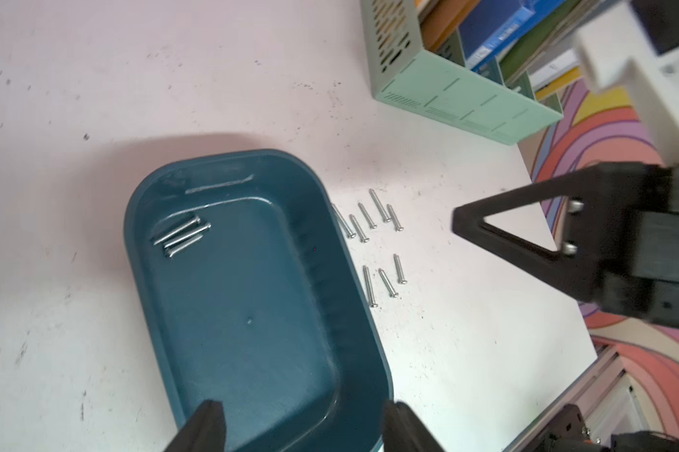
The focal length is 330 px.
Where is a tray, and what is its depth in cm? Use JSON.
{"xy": [259, 318], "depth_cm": 29.6}
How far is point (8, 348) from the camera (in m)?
0.21
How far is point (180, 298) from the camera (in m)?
0.27
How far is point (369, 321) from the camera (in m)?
0.28
